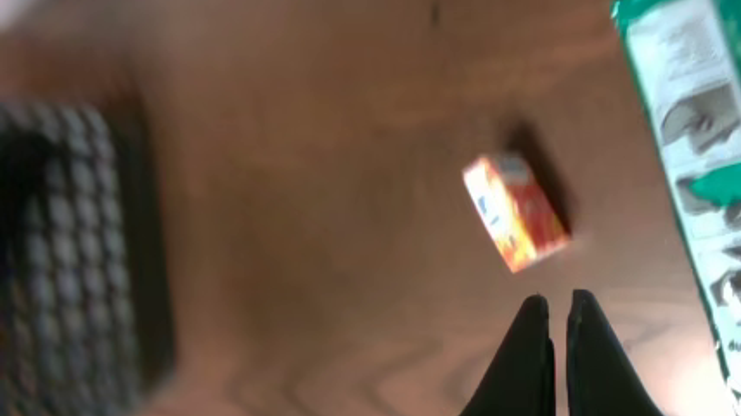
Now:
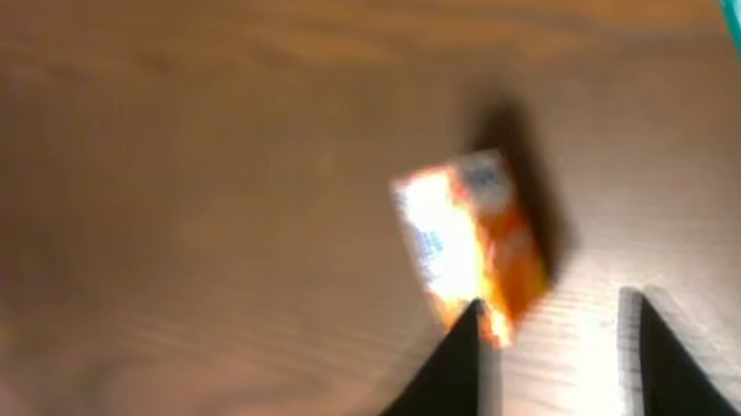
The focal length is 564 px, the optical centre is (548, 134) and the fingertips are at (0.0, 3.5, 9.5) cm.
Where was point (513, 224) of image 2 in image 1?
[531, 192]
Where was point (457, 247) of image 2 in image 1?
[496, 203]
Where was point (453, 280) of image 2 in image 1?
[498, 225]
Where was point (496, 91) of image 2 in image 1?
[515, 117]
